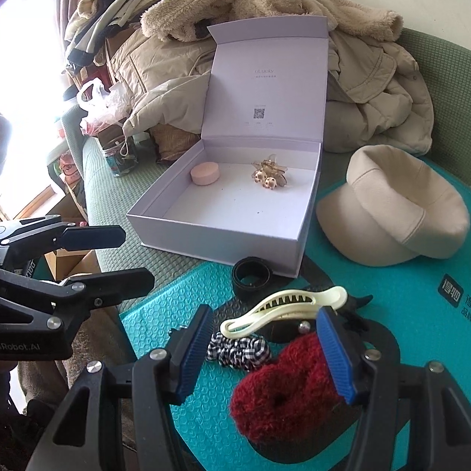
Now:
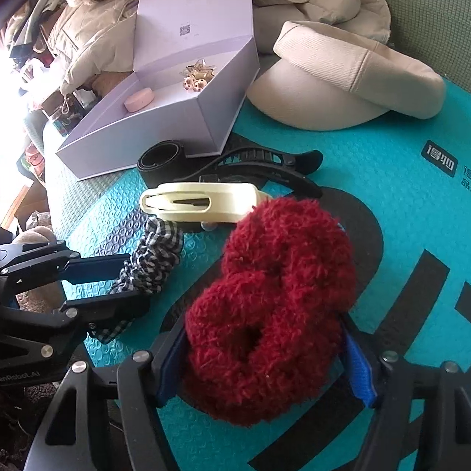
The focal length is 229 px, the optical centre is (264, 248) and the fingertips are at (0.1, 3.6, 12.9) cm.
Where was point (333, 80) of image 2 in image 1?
[392, 233]
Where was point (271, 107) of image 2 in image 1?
[337, 240]
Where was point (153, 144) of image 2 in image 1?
[241, 254]
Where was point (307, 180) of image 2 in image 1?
[357, 314]
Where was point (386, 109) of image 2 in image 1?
[420, 254]
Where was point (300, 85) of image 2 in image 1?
[364, 228]
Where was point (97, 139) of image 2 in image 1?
[179, 227]
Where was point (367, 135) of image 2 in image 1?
[402, 272]
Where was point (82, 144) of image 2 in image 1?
[160, 223]
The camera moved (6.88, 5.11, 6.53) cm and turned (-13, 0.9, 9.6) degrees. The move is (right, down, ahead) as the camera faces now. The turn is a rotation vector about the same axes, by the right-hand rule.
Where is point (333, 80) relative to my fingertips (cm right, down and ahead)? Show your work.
In image 1: (392, 233)
Lens distortion: too large to triangulate
Estimated depth ≈ 14.5 cm
Right of the camera ≈ 5.7 cm
Down from the camera ≈ -13.9 cm
Offset = (right, down, depth) − fingertips = (5.7, -13.9, 14.5) − (0.1, 3.6, 12.9) = (5.6, -17.5, 1.6) cm
Between the fingers? no
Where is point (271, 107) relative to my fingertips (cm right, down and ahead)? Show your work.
In image 1: (337, 240)
Lens distortion: too large to triangulate
Estimated depth ≈ 18.6 cm
Right of the camera ≈ 0.6 cm
Down from the camera ≈ -13.3 cm
Offset = (right, down, depth) − fingertips = (0.6, -13.3, 18.6) − (0.1, 3.6, 12.9) = (0.5, -16.9, 5.7) cm
Between the fingers? no
